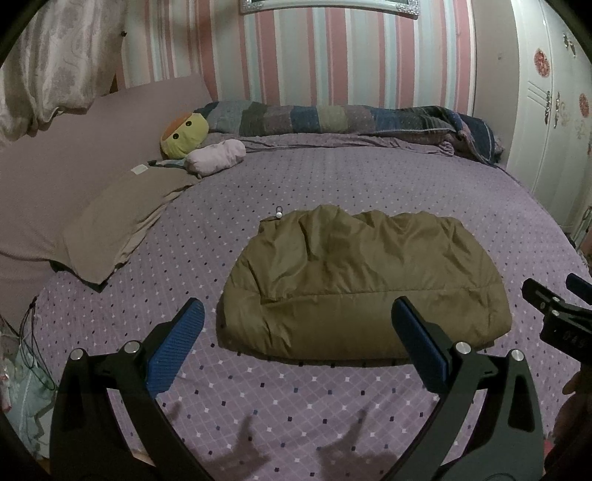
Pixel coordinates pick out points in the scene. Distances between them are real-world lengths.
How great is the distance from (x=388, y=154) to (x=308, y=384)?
111.7 centimetres

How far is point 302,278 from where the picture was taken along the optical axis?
1.007ft

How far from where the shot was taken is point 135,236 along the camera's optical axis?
613 mm

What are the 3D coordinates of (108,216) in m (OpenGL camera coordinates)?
(-0.699, 0.081, -0.646)

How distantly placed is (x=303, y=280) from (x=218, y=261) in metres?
0.277

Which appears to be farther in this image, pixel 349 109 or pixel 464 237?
pixel 349 109

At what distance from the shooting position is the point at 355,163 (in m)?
0.960

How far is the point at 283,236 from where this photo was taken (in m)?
0.356

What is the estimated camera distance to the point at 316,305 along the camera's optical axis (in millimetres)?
273

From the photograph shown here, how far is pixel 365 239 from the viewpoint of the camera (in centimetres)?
32.6

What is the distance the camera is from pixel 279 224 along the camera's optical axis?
39.0 centimetres

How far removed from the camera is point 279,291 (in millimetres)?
297

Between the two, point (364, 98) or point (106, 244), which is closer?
point (106, 244)

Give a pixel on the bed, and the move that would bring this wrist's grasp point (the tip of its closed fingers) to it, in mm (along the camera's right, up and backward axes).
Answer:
(259, 185), offset (-128, 227, -679)

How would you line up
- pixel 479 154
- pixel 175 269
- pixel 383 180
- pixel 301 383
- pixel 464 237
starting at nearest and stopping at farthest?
pixel 301 383 → pixel 464 237 → pixel 175 269 → pixel 383 180 → pixel 479 154

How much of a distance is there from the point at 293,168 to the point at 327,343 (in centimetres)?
79.9

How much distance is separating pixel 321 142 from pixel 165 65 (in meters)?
1.281

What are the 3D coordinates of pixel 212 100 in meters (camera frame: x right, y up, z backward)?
(-0.697, 1.168, -1.593)
